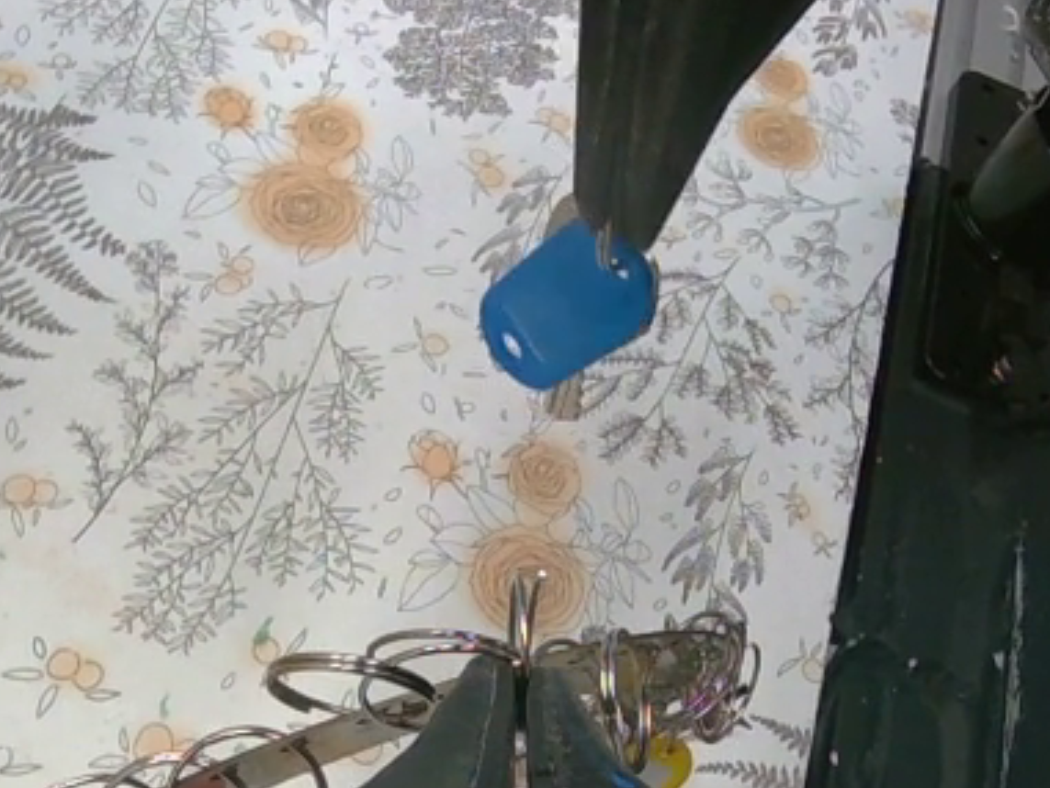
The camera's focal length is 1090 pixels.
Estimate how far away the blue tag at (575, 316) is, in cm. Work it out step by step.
True size ≈ 2.0 cm
Edges: (526, 257), (607, 354)
Size in the image = √((607 − 526)² + (354 − 257)²) = 126 px
Distance from the camera = focal length × true size ÷ size in the image = 1090 × 2.0 ÷ 126 = 17.3 cm
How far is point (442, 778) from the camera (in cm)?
9.9
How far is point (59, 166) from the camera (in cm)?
39.4
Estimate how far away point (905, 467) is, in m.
0.424
